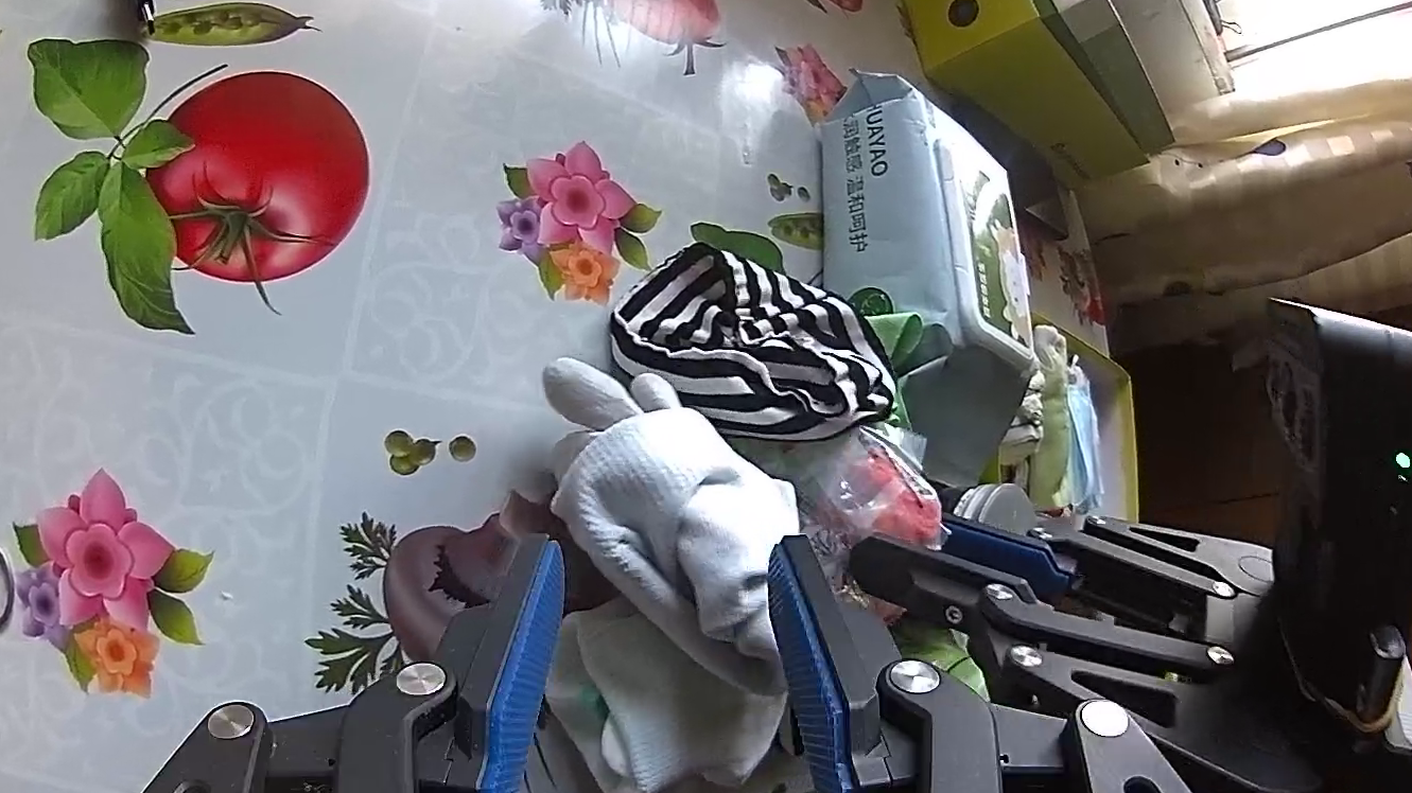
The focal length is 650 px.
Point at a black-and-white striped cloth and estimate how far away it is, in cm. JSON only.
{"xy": [755, 349], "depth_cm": 20.8}
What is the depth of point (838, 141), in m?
0.274
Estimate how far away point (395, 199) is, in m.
0.177
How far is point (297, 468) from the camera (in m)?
0.152
